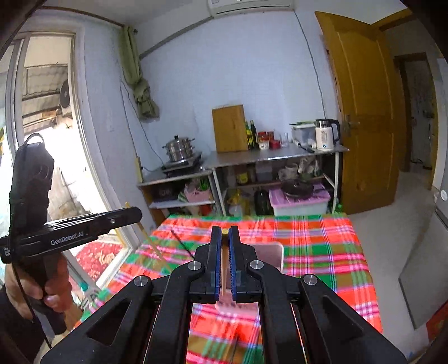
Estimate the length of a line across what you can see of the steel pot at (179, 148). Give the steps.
Physical size ≈ 24.8 cm
Edge pixels: (167, 154), (191, 141)
Size in the image = sqrt((191 - 167)^2 + (154 - 141)^2) = 27 px
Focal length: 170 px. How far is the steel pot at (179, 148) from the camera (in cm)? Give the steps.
Depth = focal length * physical size / size in the image = 170 * 24.8 / 27 = 156.1 cm
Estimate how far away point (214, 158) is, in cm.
153.9
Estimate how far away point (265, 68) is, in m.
1.323
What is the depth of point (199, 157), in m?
1.593
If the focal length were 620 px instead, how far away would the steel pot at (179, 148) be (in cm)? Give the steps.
Depth = focal length * physical size / size in the image = 620 * 24.8 / 27 = 569.5 cm
